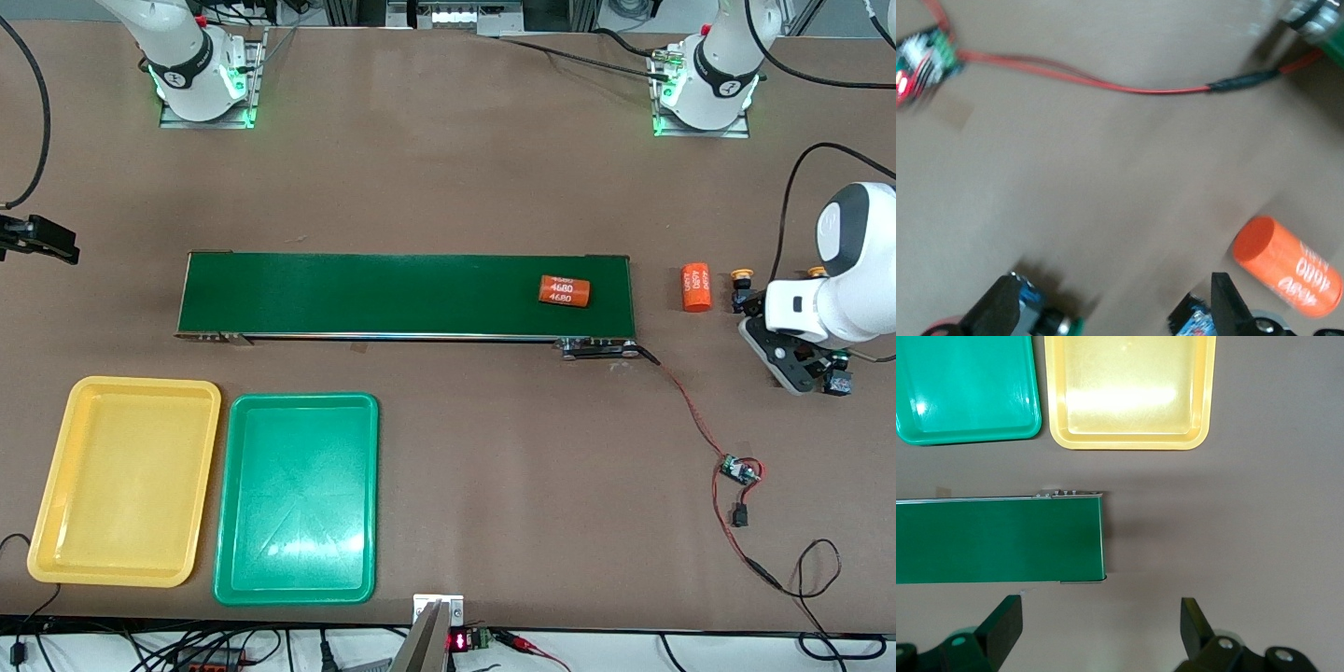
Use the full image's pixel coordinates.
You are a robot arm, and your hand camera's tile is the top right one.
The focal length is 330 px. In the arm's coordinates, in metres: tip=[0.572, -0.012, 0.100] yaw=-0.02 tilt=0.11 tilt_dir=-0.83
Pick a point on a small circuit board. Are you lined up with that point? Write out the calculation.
Small circuit board: at (912, 66)
Going straight down, the gripper lands at: (1115, 210)
Gap right in the picture ≈ -0.141 m
Gap up in the picture ≈ 0.117 m
Picture right, in the arm's axes = (cos(yaw), sin(yaw)) = (cos(-0.02), sin(-0.02)) = (1.000, -0.020)
Picture up, in the arm's axes = (-sin(yaw), cos(yaw)) = (0.020, 1.000)
Move = gap right × picture right + gap up × picture up = -0.141 × (1.000, -0.020) + 0.117 × (0.020, 1.000) = (-0.139, 0.120) m
New position = tip + move = (0.572, -0.012) + (-0.139, 0.120) = (0.433, 0.108) m
Distance to move = √((-0.139)² + 0.120²) = 0.184 m
Lined up (within 0.02 m)? 0.184 ≥ 0.02, so no
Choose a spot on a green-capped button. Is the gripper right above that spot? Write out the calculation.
Green-capped button: at (1049, 327)
Going straight down, the gripper lands at: (1115, 210)
Gap right in the picture ≈ -0.055 m
Gap up in the picture ≈ -0.087 m
Picture right, in the arm's axes = (cos(yaw), sin(yaw)) = (cos(-0.02), sin(-0.02)) = (1.000, -0.020)
Picture up, in the arm's axes = (-sin(yaw), cos(yaw)) = (0.020, 1.000)
Move = gap right × picture right + gap up × picture up = -0.055 × (1.000, -0.020) + (-0.087) × (0.020, 1.000) = (-0.057, -0.086) m
New position = tip + move = (0.572, -0.012) + (-0.057, -0.086) = (0.515, -0.098) m
Distance to move = √((-0.057)² + (-0.086)²) = 0.103 m
Lined up (within 0.02 m)? 0.103 ≥ 0.02, so no
